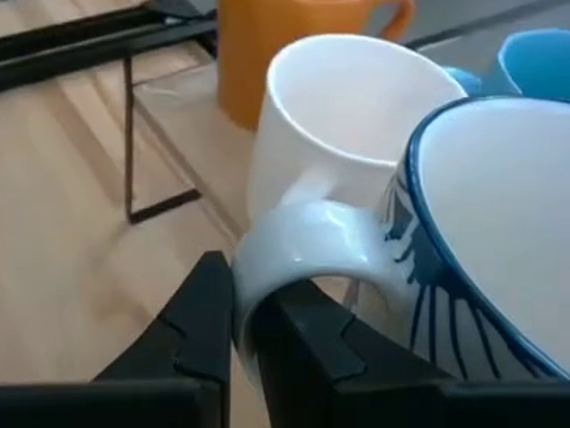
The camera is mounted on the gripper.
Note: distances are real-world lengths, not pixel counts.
The direct distance between the point at [13, 32] and the point at [354, 72] works out to 20 inches.
The distance separating the point at [274, 386] and the point at [309, 237] is roughly 1 inch.
The distance between the camera and the point at [439, 289] comes out to 4 inches.
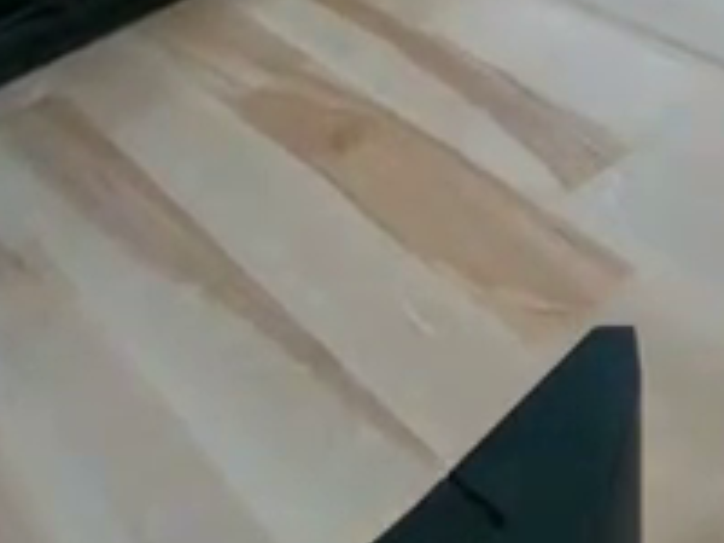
The direct distance between the point at [9, 385] and the point at [313, 494] works out to 5 inches.
The distance separating the point at [41, 541] and the point at [128, 508] is roughly 1 inch.
The distance between the camera and the point at [128, 508] comes out to 14 inches.
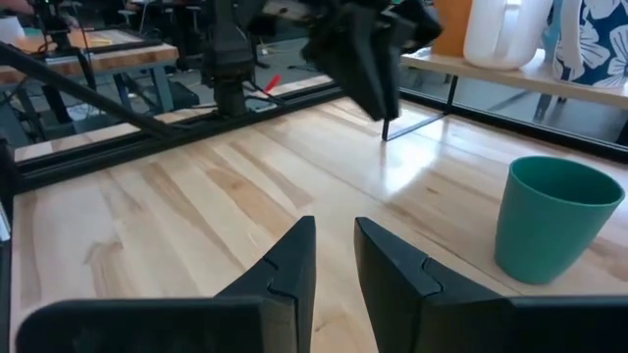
The direct distance between the point at [153, 65] and the point at [83, 66] works out to 11 inches.
The distance separating the point at [279, 111] and the point at [491, 230] is roughly 18 inches.
The distance between the camera and the point at [364, 338] comes out to 10 inches.
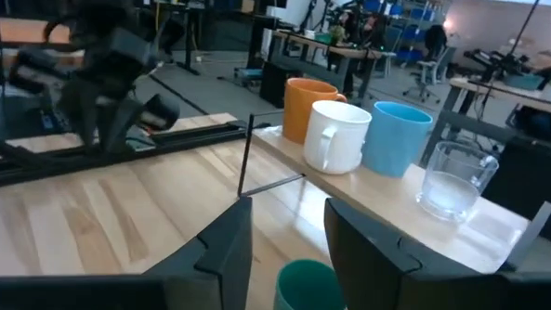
The direct distance between the point at [192, 86] and the point at [509, 226] works out to 151 inches.
The distance separating the point at [135, 69] and the point at [203, 126] is roughly 19 inches.
The distance between the camera and the point at [203, 126] comes out to 34 inches.
